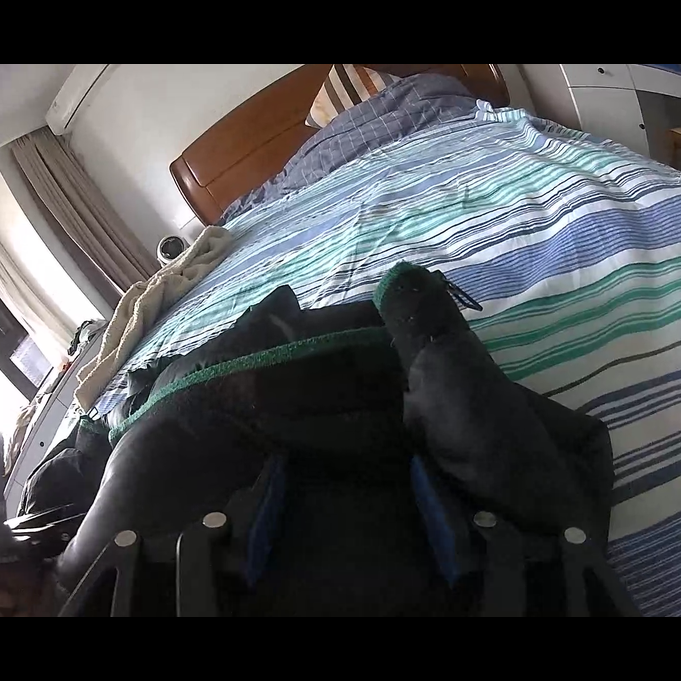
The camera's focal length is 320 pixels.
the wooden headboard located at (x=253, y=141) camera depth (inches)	52.4
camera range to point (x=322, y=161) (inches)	43.3
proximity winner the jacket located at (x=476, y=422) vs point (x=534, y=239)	jacket located at (x=476, y=422)
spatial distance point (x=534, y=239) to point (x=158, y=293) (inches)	29.5
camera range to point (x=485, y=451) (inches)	3.3
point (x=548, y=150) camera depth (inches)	12.6
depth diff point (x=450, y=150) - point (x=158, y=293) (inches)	-4.0
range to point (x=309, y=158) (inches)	45.7
